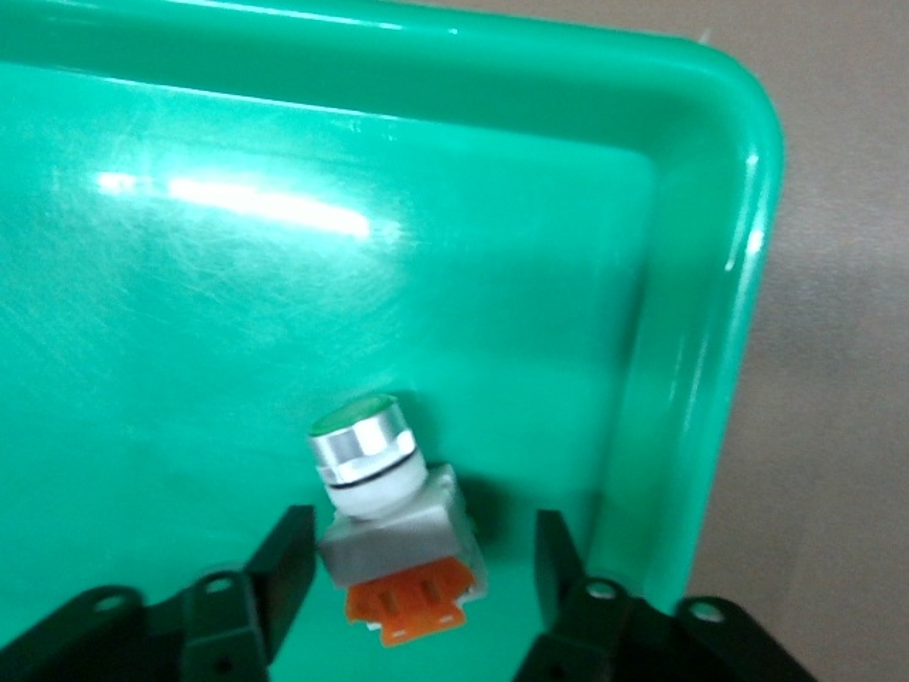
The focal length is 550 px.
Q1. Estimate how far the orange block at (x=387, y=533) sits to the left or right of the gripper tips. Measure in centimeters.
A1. 0.8cm to the left

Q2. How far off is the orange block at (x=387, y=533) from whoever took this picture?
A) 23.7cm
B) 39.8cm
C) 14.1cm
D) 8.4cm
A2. C)

